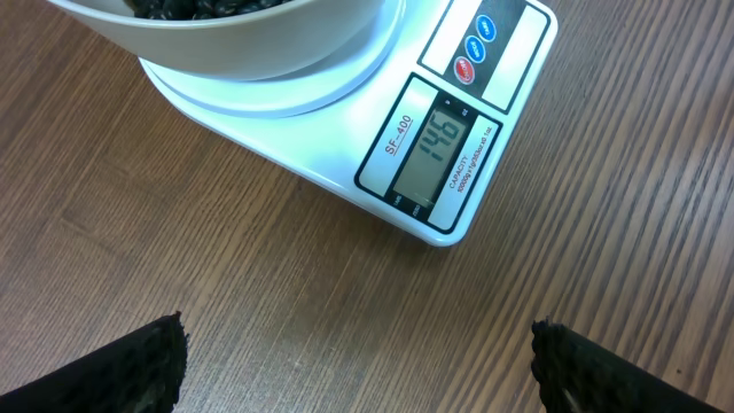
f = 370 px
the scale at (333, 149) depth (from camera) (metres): 0.18
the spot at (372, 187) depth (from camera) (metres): 0.18
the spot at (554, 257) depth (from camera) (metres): 0.20
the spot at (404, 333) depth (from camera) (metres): 0.19
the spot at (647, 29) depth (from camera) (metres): 0.23
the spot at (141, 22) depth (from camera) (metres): 0.10
